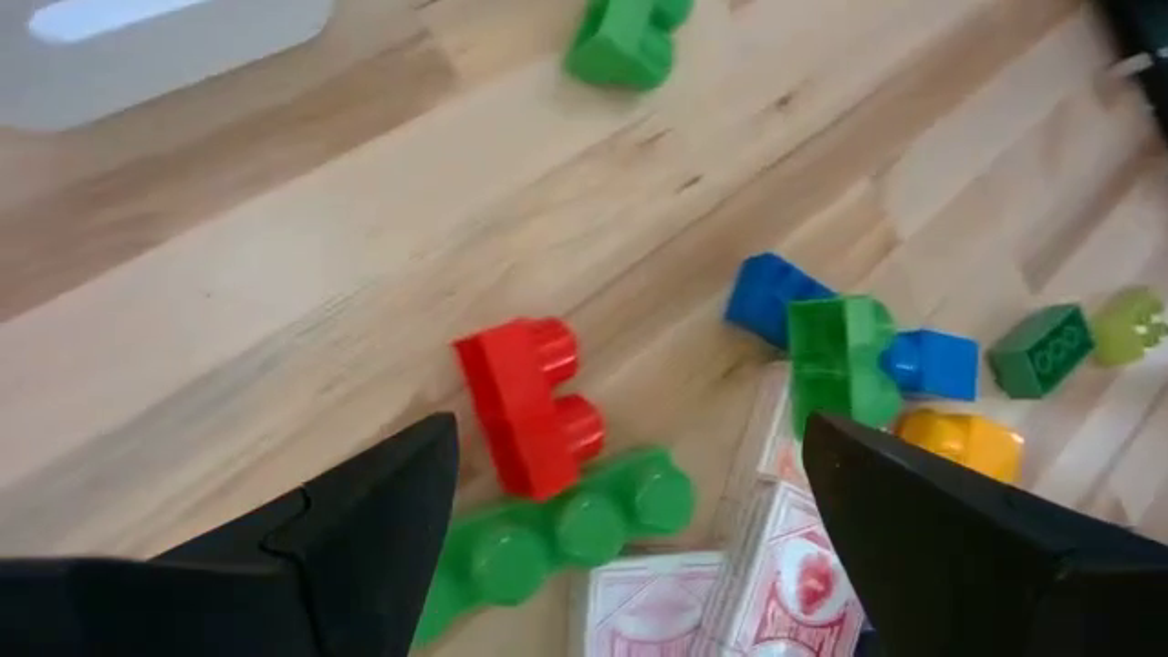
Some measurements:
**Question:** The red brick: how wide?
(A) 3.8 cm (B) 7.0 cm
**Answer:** (A)

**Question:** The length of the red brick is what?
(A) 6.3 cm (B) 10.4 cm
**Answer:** (A)

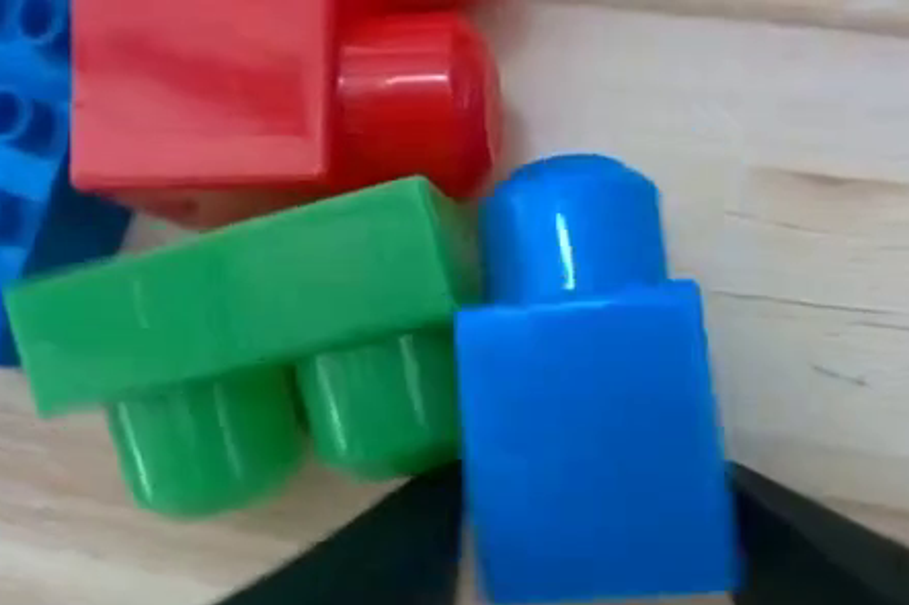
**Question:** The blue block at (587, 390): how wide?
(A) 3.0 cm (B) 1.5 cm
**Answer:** (A)

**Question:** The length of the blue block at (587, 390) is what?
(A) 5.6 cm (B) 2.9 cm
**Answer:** (A)

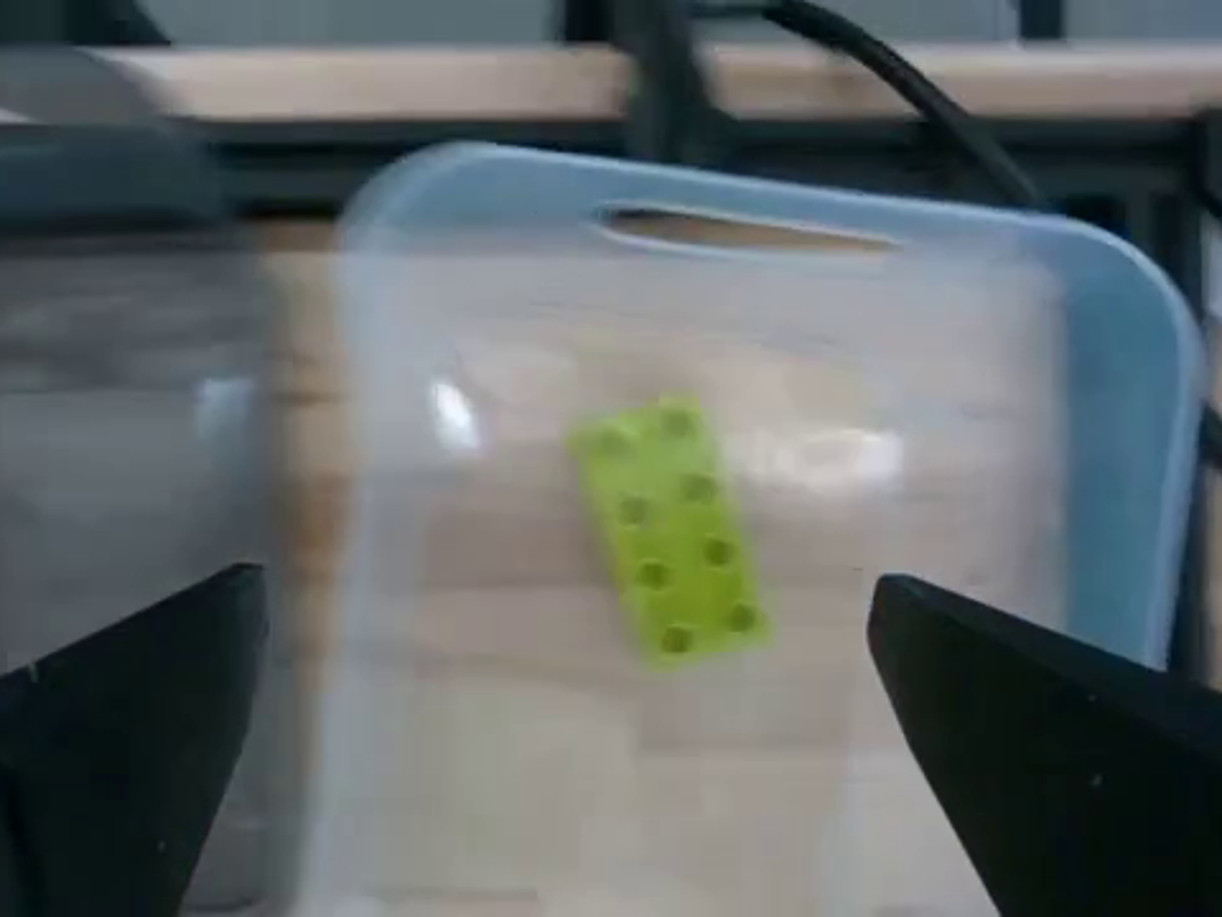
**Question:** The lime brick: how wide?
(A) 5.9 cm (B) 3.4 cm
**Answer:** (B)

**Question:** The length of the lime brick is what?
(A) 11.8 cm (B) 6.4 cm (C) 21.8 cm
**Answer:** (B)

